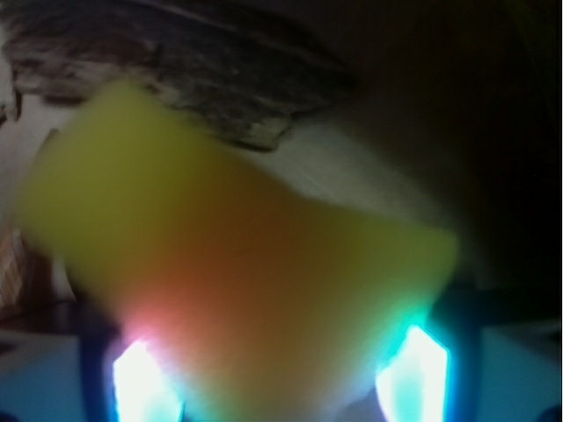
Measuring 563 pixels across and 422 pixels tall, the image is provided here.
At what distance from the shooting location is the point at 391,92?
0.212 ft

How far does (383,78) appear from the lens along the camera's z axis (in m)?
0.063

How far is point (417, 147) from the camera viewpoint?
0.068 meters

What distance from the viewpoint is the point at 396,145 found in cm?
6.8

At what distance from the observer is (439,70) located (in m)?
0.062

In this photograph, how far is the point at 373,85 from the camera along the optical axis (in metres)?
0.064

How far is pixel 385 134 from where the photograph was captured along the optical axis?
2.66 inches
